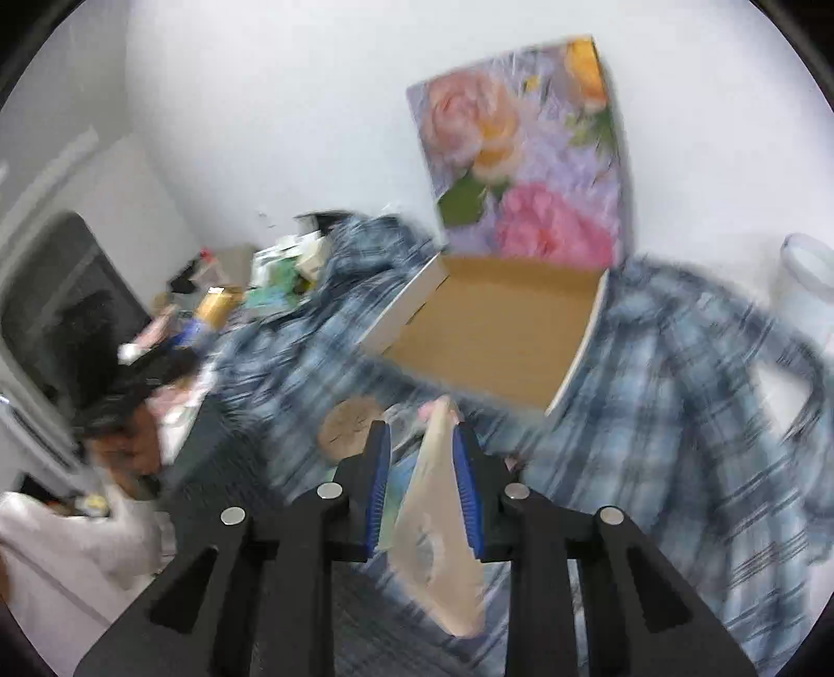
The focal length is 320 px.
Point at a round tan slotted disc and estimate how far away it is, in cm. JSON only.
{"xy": [343, 433], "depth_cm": 31.8}
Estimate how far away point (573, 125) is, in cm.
25.3
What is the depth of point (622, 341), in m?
0.27
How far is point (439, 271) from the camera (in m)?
0.44
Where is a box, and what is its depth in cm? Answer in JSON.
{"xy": [505, 330], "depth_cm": 34.2}
